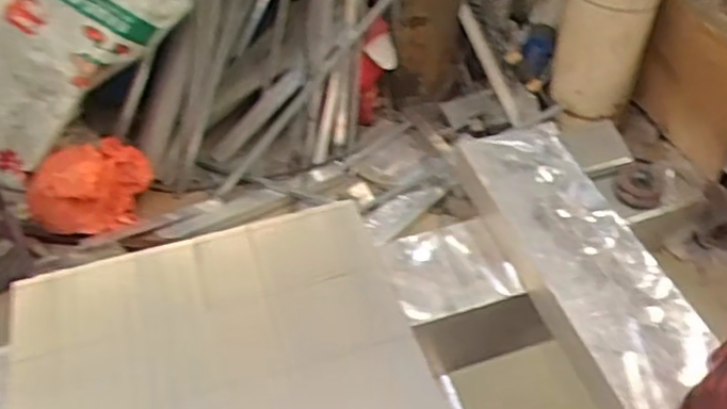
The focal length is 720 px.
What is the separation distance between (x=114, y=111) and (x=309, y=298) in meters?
1.385

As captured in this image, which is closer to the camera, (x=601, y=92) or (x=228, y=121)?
(x=601, y=92)

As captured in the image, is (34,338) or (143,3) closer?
(34,338)

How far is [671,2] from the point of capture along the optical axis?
1709 mm

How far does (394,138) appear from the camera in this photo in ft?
6.147

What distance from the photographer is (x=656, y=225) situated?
1.542 metres

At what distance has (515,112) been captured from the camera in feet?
6.092

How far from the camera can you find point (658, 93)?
180.5 cm

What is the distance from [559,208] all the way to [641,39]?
1.171 m

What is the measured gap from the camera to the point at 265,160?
5.955 ft

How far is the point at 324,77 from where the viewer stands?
5.901ft

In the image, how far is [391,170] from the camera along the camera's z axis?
5.855 feet

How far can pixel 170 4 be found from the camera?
1.541m

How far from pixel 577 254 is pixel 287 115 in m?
1.245

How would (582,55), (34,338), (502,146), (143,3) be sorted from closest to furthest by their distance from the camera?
(34,338), (502,146), (143,3), (582,55)

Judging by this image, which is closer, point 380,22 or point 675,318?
point 675,318

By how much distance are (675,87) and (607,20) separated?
1.114 ft

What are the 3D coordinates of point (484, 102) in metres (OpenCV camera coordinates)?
(0.316, -0.266, 1.877)

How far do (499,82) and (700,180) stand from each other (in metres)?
0.552

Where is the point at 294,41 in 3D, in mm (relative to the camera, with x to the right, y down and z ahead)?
(-164, -391, 1719)

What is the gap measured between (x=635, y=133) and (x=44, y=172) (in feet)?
4.569

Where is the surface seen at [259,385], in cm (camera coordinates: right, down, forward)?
(-7.6, 13.2, 52.4)

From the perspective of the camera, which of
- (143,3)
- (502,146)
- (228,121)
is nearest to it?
(502,146)
